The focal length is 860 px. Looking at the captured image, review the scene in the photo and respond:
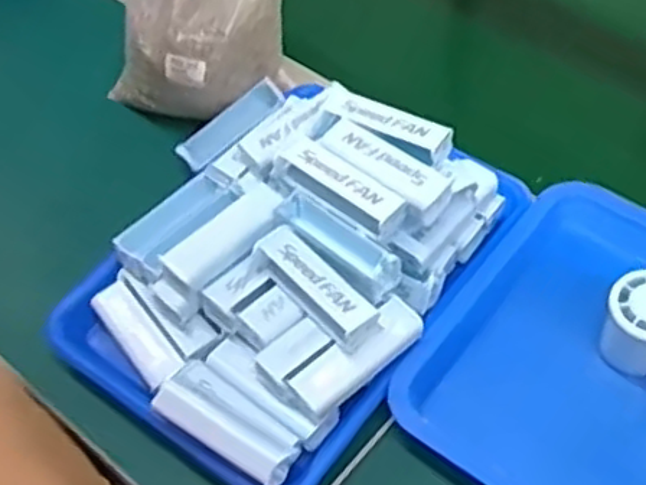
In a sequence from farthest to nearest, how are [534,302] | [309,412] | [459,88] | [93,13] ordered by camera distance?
[459,88] > [93,13] > [534,302] > [309,412]

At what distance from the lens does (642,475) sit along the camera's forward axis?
1.989 ft

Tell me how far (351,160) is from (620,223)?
223mm

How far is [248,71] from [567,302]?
1.095 feet

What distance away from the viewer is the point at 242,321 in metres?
0.62

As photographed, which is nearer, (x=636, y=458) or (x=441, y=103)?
(x=636, y=458)

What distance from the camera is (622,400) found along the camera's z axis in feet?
2.09

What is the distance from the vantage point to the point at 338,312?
58.6 centimetres

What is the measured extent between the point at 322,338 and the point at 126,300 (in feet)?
0.57

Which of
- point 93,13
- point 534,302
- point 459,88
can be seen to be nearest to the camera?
point 534,302

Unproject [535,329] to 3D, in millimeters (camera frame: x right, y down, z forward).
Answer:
(163, 67, 656)

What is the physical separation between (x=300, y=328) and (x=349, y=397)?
60 millimetres

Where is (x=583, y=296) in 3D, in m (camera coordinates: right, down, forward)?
(0.201, 0.042, 0.662)

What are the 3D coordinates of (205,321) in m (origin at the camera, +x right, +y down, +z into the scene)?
(-0.089, 0.059, 0.653)

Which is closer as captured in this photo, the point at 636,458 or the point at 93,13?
the point at 636,458

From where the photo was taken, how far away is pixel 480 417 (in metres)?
0.63

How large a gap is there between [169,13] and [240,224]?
21.8 centimetres

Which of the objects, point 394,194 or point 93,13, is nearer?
point 394,194

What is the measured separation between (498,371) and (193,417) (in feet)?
0.74

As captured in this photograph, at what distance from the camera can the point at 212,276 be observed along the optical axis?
0.63 m

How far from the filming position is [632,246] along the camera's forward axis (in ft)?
2.20

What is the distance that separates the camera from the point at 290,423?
591 mm

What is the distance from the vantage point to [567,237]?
0.68m
